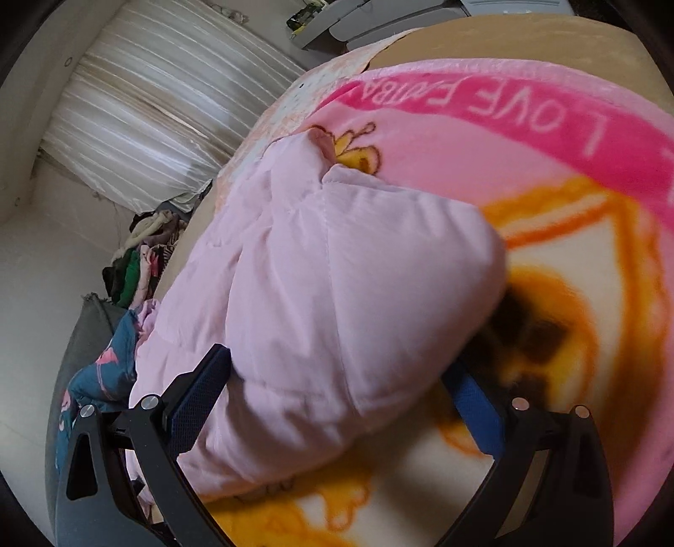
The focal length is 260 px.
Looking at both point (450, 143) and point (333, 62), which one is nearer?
point (450, 143)

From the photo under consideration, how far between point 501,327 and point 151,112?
2.728 meters

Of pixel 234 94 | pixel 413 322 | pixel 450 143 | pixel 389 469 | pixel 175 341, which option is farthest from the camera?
pixel 234 94

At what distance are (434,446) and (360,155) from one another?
0.875 ft

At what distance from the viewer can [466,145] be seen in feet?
0.527

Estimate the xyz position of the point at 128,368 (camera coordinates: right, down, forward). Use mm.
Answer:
(-676, 302, 604)

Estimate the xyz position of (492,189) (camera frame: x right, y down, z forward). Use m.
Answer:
(0.099, -0.055, 0.135)

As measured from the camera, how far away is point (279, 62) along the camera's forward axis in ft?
5.766

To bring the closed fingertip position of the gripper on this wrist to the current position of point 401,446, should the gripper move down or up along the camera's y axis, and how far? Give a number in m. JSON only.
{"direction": "down", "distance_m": 0.056}

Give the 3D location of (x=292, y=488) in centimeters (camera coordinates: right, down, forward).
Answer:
(-3.3, 16.4, 14.8)

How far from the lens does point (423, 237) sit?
0.074 m

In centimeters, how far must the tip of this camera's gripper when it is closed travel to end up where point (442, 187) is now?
13.0

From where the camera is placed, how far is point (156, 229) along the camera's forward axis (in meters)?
1.802

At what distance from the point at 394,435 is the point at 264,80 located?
268.2 centimetres

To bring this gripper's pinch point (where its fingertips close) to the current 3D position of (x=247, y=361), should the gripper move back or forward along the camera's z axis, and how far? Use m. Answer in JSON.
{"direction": "back", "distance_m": 0.037}

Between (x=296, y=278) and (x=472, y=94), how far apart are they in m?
0.231

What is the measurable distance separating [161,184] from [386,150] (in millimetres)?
2623

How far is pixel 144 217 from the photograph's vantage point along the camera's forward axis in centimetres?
199.7

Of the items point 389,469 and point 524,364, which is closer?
point 524,364

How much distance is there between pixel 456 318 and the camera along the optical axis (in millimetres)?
73

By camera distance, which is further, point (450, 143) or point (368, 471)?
point (450, 143)

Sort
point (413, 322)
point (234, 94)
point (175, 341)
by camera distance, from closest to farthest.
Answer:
point (413, 322) → point (175, 341) → point (234, 94)

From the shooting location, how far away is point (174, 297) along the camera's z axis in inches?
7.27

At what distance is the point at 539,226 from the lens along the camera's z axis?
0.105 m

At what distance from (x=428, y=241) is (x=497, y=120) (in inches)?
6.48

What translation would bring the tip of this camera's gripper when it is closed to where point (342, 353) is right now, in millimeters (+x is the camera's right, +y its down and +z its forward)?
(1, -13, -52)

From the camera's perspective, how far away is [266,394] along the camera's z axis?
0.285ft
